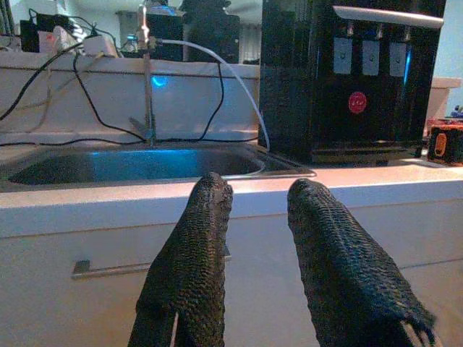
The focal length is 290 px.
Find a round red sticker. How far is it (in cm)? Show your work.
Position in the image: (357, 100)
Edge pixels: (358, 92), (358, 113)
Span in pixels = 113 − 92 = 21 px
Physical span ≈ 4.4 cm
Distance from the camera = focal length × physical span ÷ span in pixels = 290 × 4.4 ÷ 21 = 60.8 cm
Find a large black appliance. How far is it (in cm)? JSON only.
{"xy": [348, 65], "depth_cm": 56.2}
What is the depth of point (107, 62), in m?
0.712
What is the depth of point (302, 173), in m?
0.482
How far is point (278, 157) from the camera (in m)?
0.634
